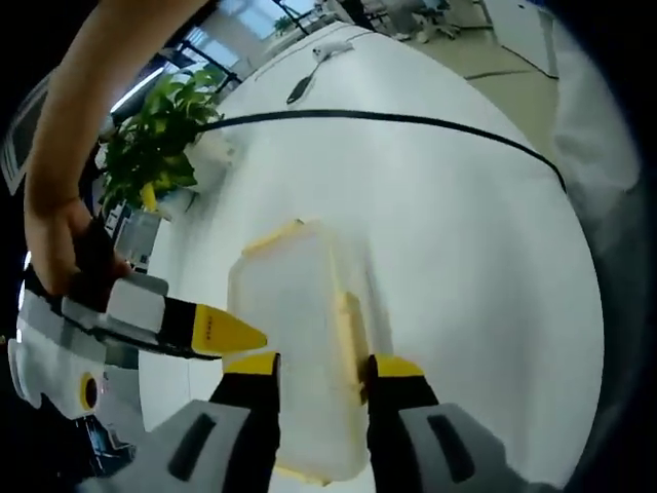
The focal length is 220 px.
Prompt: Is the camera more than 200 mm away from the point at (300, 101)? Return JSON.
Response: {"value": true}

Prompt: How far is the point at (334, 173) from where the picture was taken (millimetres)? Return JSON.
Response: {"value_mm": 257}

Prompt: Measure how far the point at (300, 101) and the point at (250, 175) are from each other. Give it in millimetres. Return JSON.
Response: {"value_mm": 216}

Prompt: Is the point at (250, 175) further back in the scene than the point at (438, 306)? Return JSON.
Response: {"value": true}

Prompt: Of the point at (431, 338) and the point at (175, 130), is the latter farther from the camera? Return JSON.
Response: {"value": true}

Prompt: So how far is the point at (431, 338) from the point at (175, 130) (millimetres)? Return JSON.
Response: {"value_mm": 536}

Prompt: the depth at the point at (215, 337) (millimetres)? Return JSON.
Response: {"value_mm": 91}

